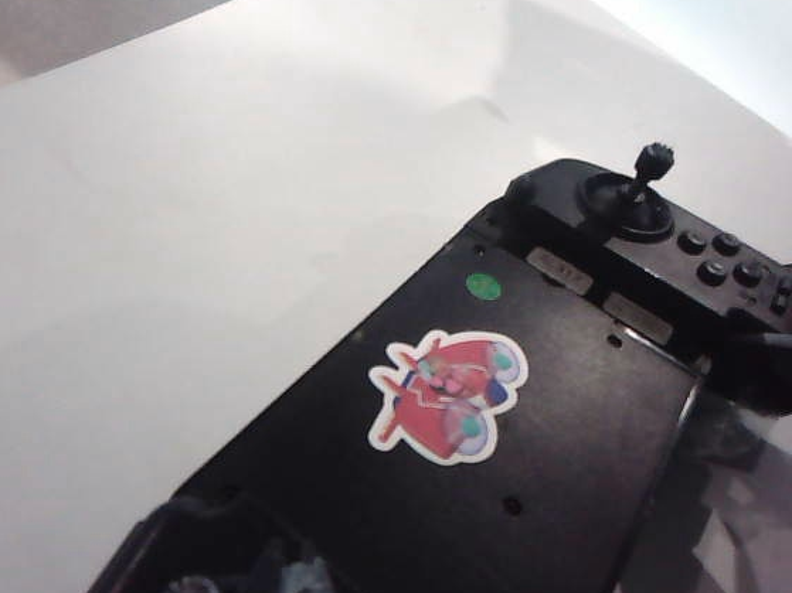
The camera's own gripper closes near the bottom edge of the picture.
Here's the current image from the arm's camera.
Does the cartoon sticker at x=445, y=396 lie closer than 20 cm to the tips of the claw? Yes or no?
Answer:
yes
